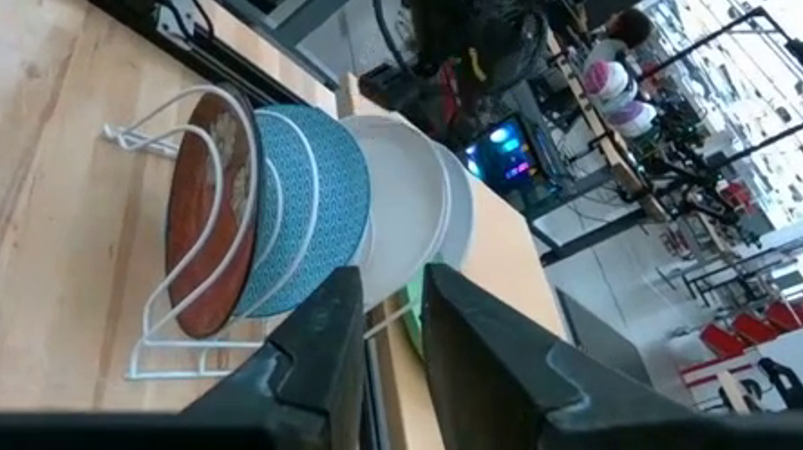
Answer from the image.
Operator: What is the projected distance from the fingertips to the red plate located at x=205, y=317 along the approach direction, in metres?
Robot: 0.327 metres.
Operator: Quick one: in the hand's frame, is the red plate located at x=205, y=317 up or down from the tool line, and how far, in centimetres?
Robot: Down by 20.6 centimetres.
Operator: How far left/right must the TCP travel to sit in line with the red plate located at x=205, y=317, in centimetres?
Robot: Left by 11.4 centimetres.
